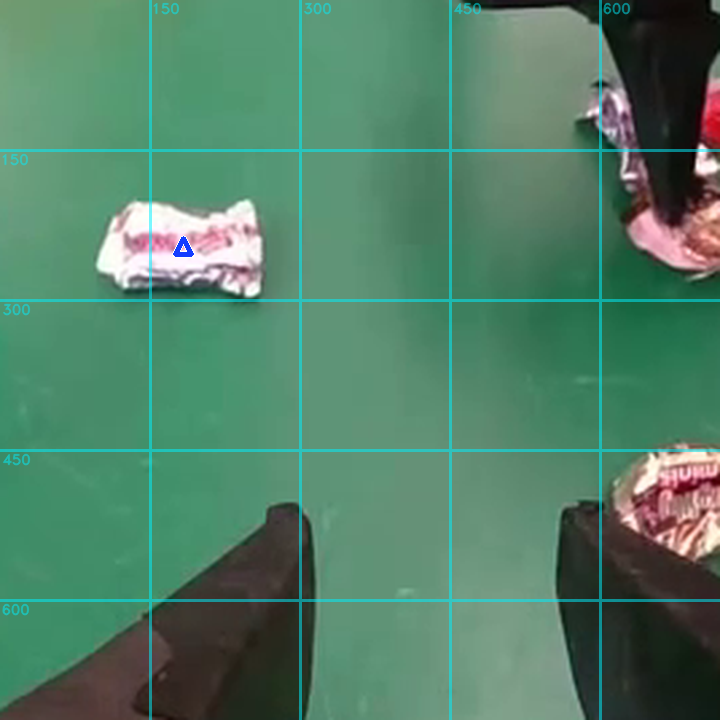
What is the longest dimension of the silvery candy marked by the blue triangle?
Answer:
2.1 inches
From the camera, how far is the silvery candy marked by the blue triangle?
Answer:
11.2 inches
